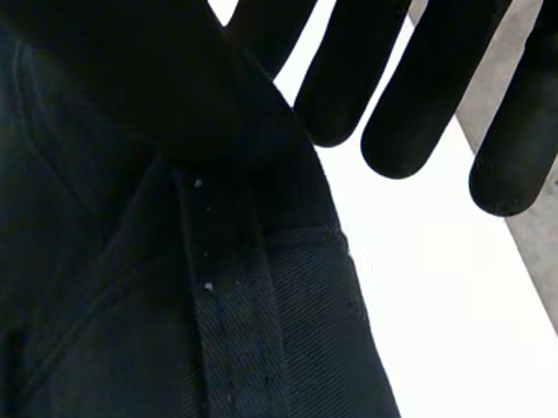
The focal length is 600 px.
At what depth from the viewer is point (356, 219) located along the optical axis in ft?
1.727

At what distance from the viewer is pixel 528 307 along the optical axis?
0.670 metres

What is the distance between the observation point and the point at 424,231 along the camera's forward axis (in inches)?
23.12

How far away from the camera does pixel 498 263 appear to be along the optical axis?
0.666 metres

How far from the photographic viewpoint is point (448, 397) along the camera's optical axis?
1.651ft

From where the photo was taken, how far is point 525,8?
692 millimetres

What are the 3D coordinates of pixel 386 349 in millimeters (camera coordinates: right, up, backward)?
(88, -113, -478)

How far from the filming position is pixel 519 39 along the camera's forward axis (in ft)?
2.304

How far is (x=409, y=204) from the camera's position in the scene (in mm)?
589

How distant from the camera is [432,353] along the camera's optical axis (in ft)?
1.692
